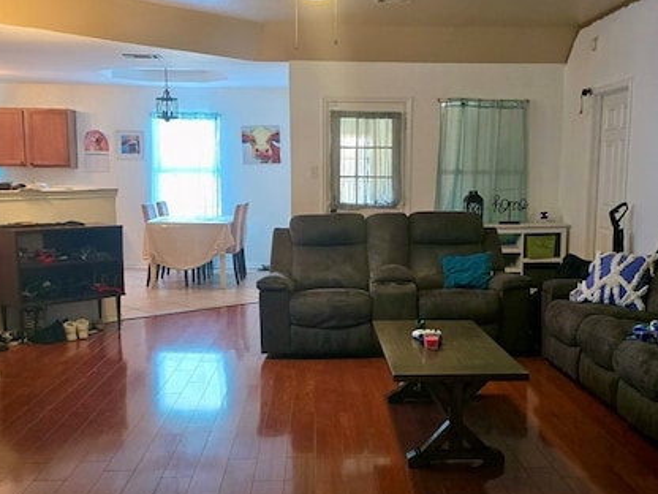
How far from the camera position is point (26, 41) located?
601 centimetres

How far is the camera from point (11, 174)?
9.05m

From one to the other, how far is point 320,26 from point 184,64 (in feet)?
5.21

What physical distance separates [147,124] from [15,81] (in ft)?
5.42

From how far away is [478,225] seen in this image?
567 cm

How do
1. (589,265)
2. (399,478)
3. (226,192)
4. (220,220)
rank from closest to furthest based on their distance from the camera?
(399,478)
(589,265)
(220,220)
(226,192)

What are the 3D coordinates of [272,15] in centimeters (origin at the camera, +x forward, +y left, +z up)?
(613, 48, 201)

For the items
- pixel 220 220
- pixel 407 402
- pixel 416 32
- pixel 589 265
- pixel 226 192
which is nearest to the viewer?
pixel 407 402

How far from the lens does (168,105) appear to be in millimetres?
8872

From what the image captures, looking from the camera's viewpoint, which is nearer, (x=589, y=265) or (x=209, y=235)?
(x=589, y=265)

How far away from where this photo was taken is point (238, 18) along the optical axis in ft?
20.7

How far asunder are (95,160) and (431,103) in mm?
4693

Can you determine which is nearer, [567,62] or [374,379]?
[374,379]

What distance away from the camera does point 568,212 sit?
6664 millimetres

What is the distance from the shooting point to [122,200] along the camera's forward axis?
9257 millimetres

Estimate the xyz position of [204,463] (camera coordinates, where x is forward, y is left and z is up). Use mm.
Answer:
(3137, 562, -982)

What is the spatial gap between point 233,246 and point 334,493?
210 inches

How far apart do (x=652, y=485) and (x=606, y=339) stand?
40.2 inches

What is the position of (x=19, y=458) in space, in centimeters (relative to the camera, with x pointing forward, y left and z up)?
(323, 143, -98)

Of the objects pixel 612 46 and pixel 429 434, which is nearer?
pixel 429 434

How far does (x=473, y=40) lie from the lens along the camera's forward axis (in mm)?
6575

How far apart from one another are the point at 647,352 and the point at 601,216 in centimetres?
302

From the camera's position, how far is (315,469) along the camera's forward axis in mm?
3042
